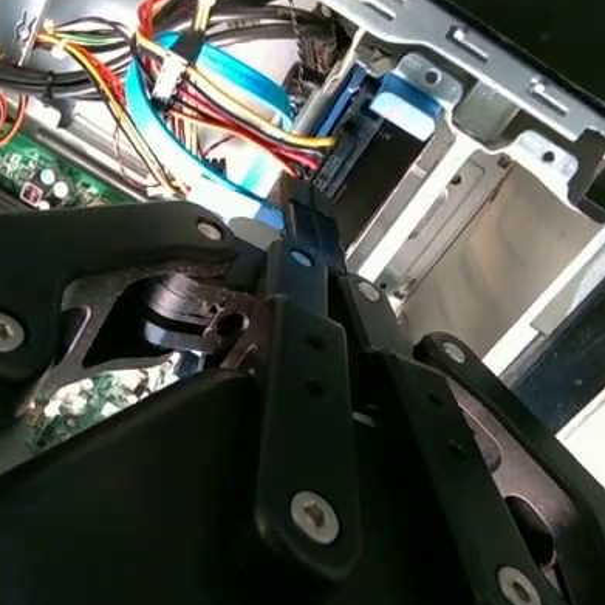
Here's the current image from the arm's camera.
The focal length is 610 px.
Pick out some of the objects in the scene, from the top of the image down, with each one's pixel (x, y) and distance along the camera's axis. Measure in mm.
1. black cable: [263, 31]; 234 mm
2. black cable connector: [187, 45]; 150 mm
3. blue ribbon cable: [260, 88]; 206 mm
4. green circuit board: [73, 409]; 386 mm

